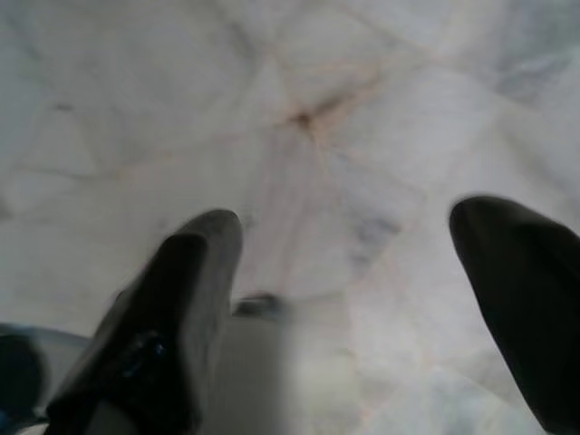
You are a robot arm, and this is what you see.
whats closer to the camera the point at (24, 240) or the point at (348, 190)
the point at (348, 190)
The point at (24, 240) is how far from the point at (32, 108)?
0.295 meters
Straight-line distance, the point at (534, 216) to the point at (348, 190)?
0.573 meters
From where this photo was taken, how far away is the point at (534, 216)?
0.076 meters
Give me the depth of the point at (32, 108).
0.810 meters
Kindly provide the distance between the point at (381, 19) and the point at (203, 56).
0.375 meters
